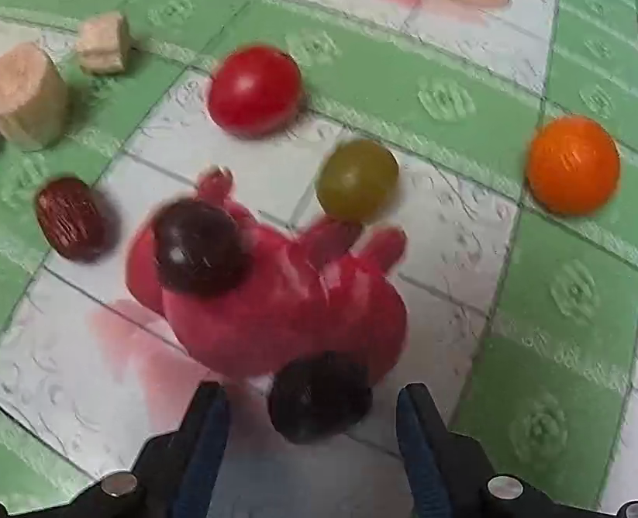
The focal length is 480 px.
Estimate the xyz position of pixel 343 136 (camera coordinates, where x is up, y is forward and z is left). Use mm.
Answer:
(43, 163, -9)

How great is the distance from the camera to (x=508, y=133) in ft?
0.559

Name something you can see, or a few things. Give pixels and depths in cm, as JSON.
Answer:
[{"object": "dark round plum-like fruit", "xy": [320, 398], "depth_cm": 10.9}]

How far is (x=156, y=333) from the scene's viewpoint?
0.131 metres

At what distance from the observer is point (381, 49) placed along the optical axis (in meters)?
0.185

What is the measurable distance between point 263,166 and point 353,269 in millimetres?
47

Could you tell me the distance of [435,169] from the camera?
0.527 feet

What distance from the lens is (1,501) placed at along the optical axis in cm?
10.5

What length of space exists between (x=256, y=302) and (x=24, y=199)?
0.094 m

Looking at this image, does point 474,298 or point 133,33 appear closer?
point 474,298

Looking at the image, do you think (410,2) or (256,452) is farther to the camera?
(410,2)

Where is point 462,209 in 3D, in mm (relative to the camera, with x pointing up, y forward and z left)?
(17, 154, -48)

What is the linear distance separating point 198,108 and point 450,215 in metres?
0.097

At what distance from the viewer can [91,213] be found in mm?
131

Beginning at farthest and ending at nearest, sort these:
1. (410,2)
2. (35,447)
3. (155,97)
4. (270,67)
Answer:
(410,2)
(155,97)
(270,67)
(35,447)

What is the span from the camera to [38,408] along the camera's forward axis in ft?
0.389

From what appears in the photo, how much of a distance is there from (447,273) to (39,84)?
0.480ft

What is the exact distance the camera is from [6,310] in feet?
0.425
